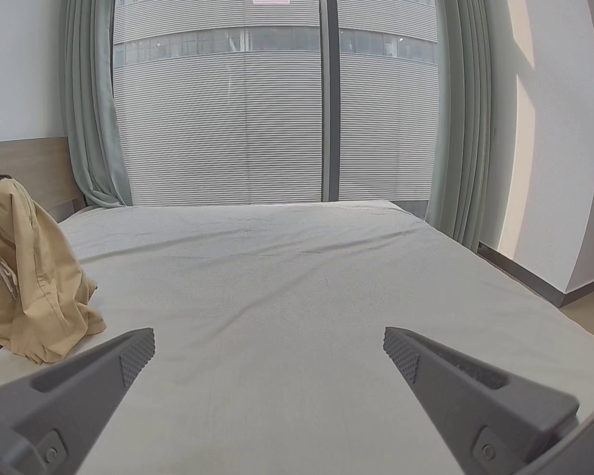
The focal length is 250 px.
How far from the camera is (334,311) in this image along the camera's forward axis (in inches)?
22.61

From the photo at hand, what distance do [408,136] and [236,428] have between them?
5.487ft

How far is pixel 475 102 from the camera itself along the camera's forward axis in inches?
49.95

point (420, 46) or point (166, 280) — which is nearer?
point (166, 280)

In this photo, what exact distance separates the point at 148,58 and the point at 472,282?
1.942m

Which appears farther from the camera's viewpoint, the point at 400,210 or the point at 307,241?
the point at 400,210

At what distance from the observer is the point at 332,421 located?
0.329 m

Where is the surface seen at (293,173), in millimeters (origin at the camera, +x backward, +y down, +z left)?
(-1559, -409, 18)

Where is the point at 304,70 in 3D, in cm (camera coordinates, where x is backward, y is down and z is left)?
(-133.3, -102.2, -6.8)

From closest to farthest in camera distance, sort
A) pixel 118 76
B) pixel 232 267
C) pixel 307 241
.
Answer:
pixel 232 267
pixel 307 241
pixel 118 76

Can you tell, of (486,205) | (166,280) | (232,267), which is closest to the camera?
(166,280)

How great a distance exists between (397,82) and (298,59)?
2.082 feet

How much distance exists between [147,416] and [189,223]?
0.909m

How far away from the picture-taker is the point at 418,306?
580 mm

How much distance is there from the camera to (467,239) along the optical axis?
62.38 inches

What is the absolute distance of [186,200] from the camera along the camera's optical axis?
1.499 m

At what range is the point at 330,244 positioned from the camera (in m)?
0.924

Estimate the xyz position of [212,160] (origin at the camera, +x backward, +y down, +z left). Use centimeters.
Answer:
(-144.2, -47.7, 52.2)

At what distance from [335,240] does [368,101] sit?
95.6cm

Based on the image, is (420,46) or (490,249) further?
(490,249)

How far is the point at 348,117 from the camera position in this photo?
54.14 inches

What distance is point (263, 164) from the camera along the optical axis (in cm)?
150.8

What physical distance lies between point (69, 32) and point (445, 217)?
8.711 feet
